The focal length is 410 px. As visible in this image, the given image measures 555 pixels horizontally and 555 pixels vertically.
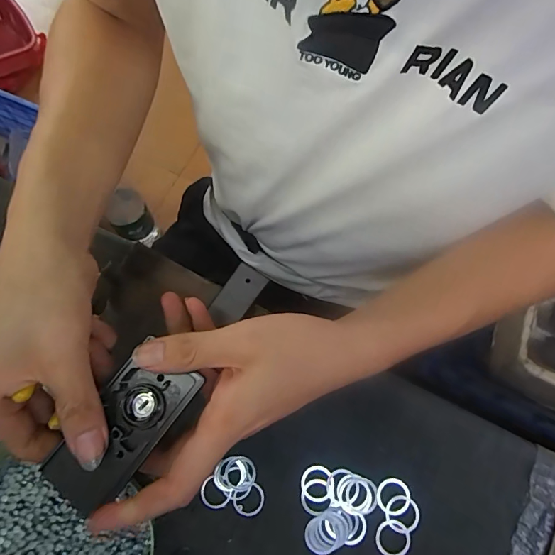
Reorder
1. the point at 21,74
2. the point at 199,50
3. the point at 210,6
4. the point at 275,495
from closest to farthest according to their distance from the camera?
the point at 210,6 → the point at 199,50 → the point at 275,495 → the point at 21,74

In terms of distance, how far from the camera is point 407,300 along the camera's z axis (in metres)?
0.275

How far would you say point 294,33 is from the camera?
21.2cm

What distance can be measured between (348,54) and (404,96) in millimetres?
38

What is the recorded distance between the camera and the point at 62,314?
0.230 metres

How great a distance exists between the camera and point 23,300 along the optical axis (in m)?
0.227

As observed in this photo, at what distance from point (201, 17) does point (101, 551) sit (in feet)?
1.225

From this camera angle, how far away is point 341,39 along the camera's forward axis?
0.682 ft

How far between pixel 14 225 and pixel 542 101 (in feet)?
0.958

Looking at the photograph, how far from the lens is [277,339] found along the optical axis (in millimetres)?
246

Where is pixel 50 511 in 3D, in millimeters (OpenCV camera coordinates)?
(-170, 175, 310)

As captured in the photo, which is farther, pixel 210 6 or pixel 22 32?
pixel 22 32

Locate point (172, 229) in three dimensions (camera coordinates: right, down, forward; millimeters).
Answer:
(-144, -66, 570)

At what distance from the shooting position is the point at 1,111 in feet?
3.606

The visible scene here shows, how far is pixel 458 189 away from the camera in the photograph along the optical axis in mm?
274

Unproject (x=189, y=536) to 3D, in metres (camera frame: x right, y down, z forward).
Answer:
(-0.066, 0.194, 0.311)

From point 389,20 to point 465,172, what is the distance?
105 mm

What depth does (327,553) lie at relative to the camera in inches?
12.09

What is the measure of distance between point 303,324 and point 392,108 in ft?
0.449

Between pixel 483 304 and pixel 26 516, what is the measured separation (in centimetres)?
36.6

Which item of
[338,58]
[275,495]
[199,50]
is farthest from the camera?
[275,495]

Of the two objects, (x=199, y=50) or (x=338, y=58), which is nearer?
(x=338, y=58)
